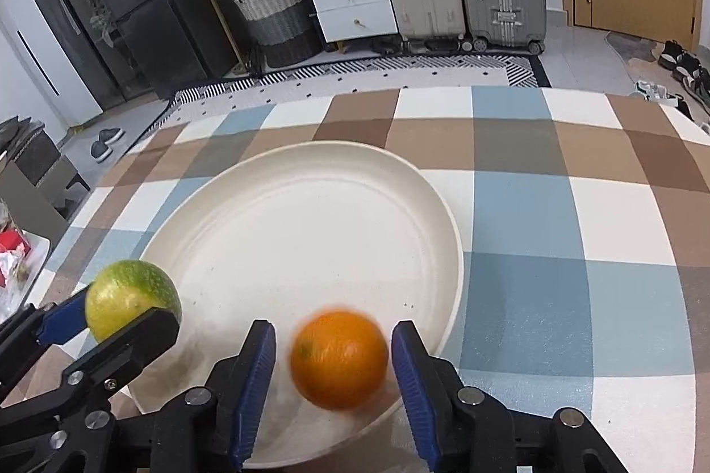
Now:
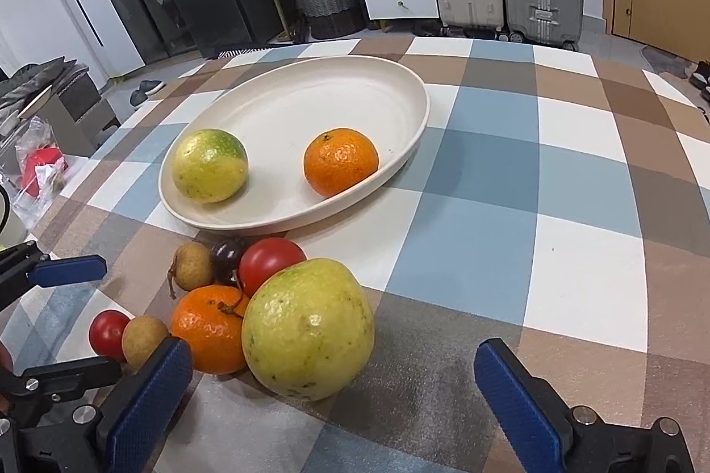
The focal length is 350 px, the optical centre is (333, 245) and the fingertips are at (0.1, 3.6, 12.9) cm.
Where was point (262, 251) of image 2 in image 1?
out of view
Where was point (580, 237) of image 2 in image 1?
[637, 395]
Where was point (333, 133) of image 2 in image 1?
[323, 324]
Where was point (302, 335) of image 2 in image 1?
out of view
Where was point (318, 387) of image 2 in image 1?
out of view
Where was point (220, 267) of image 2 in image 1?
out of view
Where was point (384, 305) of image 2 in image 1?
out of view
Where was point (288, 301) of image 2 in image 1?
out of view
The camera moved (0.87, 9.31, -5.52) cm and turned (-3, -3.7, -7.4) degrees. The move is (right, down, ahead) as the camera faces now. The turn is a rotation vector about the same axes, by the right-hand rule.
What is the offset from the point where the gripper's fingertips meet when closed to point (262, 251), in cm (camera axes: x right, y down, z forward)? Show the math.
In image 1: out of view, so can't triangulate
Depth by eye ≈ 17.1 cm
Right of the camera = (x - centre x) × depth / focal length = (262 - 333) × 17.1 / 350 = -3.5 cm
Down from the camera = (y - centre y) × depth / focal length = (251 - 245) × 17.1 / 350 = 0.3 cm
From the fingertips = (right, down, depth) - fingertips = (-3.5, 0.3, 17.1) - (0.1, 3.6, 12.9) = (-3.6, -3.3, 4.2) cm
Would the fingertips close on that exact spot? no
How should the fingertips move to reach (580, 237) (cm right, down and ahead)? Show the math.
In image 1: (637, 395)
Lens distortion: too large to triangulate
Depth by eye ≈ 16.1 cm
Right of the camera ≈ 13.9 cm
Down from the camera ≈ -0.4 cm
From the fingertips = (right, down, depth) - fingertips = (13.9, -0.4, 16.1) - (0.1, 3.6, 12.9) = (13.8, -4.0, 3.2) cm
Would the fingertips close on that exact spot? no
